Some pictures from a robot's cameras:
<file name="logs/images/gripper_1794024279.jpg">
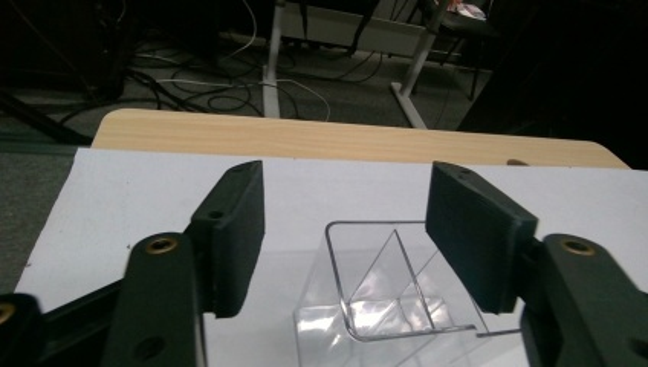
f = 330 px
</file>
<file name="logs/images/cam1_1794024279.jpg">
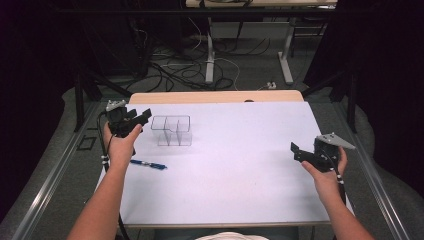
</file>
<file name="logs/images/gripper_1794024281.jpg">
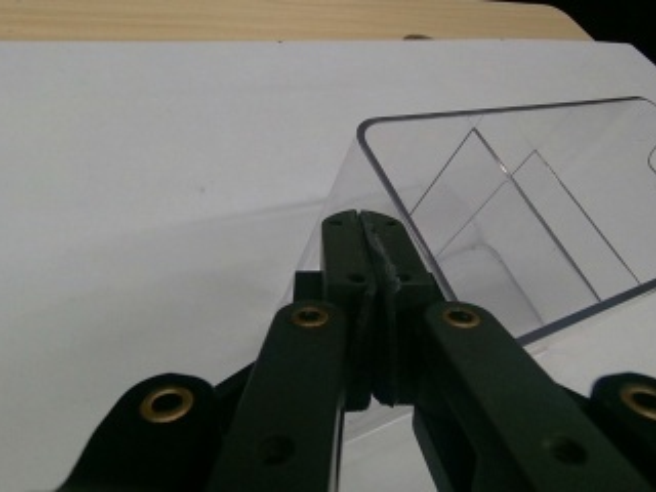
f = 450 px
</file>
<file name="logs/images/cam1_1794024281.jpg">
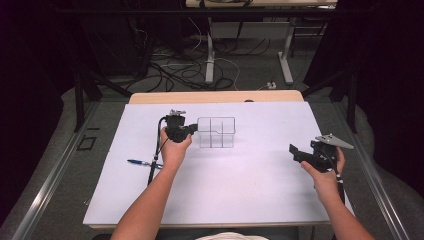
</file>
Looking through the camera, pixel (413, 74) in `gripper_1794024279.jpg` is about 68.4in away.
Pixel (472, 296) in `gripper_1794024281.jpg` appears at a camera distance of 8.6in.
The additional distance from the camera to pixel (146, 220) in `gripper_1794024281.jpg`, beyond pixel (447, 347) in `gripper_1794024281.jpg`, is 4.9in.
